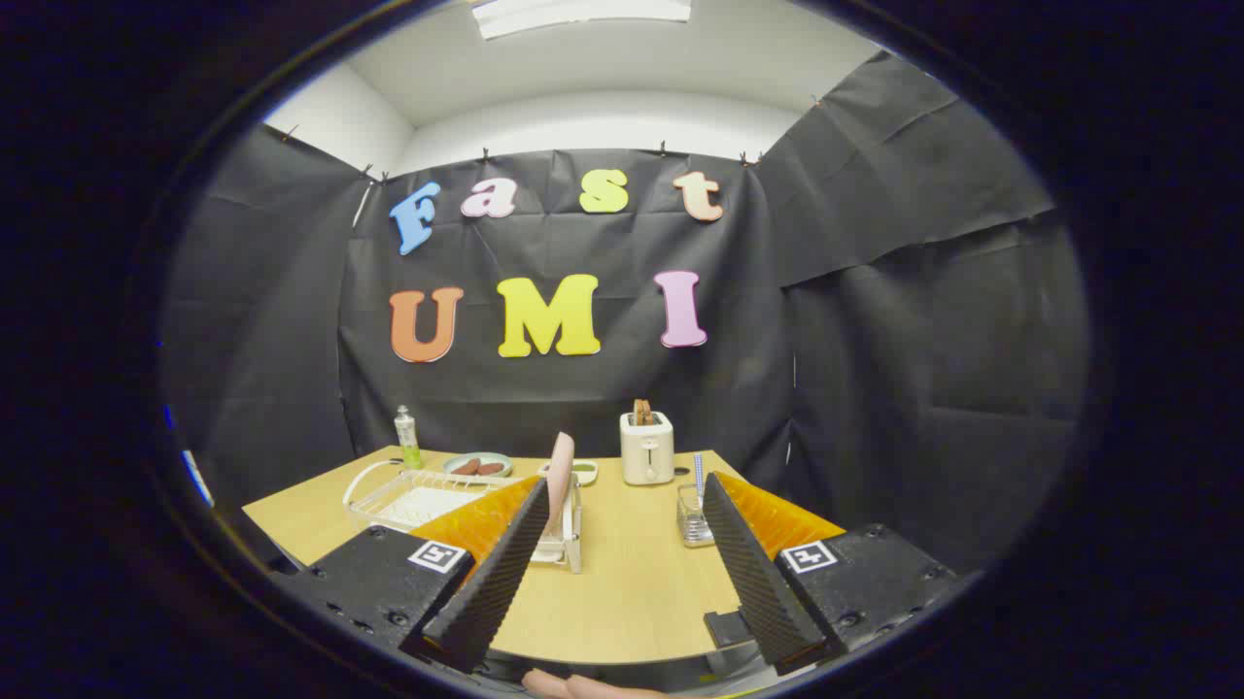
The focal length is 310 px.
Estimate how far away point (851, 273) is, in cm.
73.1
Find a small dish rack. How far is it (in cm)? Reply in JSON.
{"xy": [570, 538], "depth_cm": 34.6}
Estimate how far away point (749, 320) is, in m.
1.100
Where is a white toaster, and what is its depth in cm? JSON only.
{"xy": [648, 447], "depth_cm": 68.8}
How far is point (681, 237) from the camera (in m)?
1.099
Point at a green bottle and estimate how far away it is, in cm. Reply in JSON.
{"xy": [408, 439], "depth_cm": 66.8}
